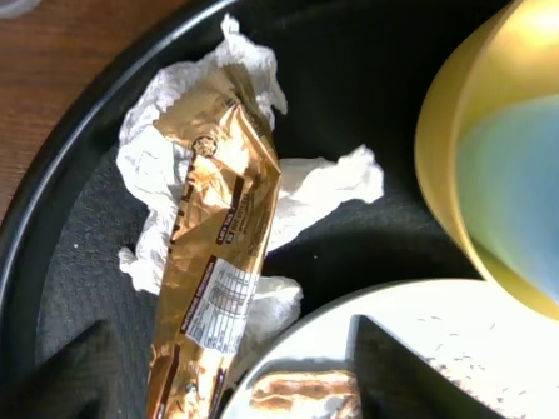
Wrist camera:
**If the light blue cup near column 548, row 151 were slid sideways to the farther side edge of the photo, which edge would it reach, right or left?
A. right
B. left**
B

**If a tool sits on the left side of the light blue cup near column 548, row 151 in the camera's view and pushes it sideways, will the light blue cup near column 548, row 151 move away from the gripper?
A. yes
B. no**
A

**Which direction, right or left, would a camera pan that heads toward the plate near column 548, row 368?
A. left
B. right**
B

